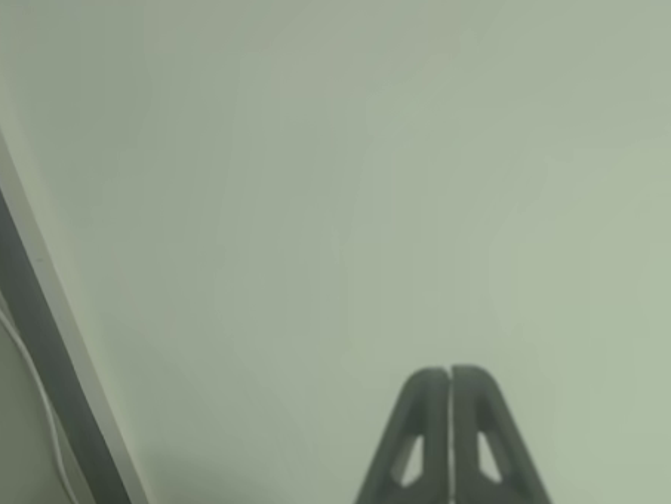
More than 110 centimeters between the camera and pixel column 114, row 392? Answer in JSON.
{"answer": false}
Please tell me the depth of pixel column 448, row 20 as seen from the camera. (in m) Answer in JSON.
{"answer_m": 0.599}
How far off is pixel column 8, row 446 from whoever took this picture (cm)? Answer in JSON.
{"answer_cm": 78.7}
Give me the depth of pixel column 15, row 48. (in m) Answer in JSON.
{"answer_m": 0.698}
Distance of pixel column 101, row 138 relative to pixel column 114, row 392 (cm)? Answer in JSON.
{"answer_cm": 29.8}
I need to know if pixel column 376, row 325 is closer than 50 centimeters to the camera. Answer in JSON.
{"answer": false}
